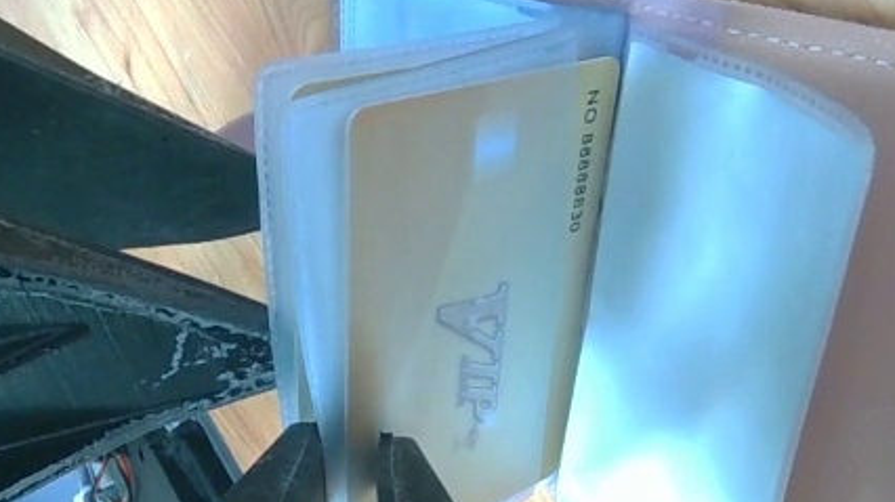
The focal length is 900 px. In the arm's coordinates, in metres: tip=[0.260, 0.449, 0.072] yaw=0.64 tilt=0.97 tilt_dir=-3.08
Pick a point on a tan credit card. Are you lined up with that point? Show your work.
Tan credit card: at (471, 158)
Where the gripper would land if it went straight down: (464, 400)
Gap right in the picture ≈ 0.010 m
Gap up in the picture ≈ 0.047 m
Picture right, in the arm's axes = (cos(yaw), sin(yaw)) = (cos(0.64), sin(0.64)) = (0.802, 0.597)
Picture up, in the arm's axes = (-sin(yaw), cos(yaw)) = (-0.597, 0.802)
Move = gap right × picture right + gap up × picture up = 0.010 × (0.802, 0.597) + 0.047 × (-0.597, 0.802) = (-0.020, 0.044) m
Goal = tip + move = (0.260, 0.449) + (-0.020, 0.044) = (0.240, 0.493) m
Length of the move = √((-0.020)² + 0.044²) = 0.048 m
Lined up (within 0.02 m)? 0.048 ≥ 0.02, so no
